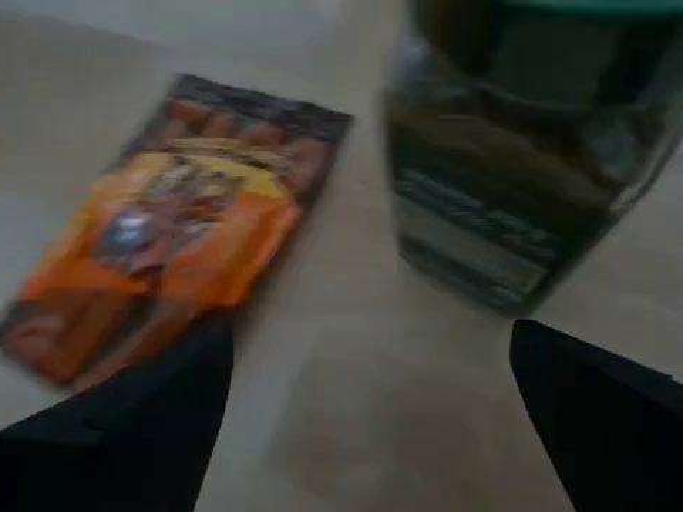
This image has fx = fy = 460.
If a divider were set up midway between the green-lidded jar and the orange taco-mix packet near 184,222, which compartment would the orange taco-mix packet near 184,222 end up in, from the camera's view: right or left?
Left.
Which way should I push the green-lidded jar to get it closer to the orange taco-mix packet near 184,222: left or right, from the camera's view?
Left.
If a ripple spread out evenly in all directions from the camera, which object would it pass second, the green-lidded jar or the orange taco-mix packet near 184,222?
The orange taco-mix packet.
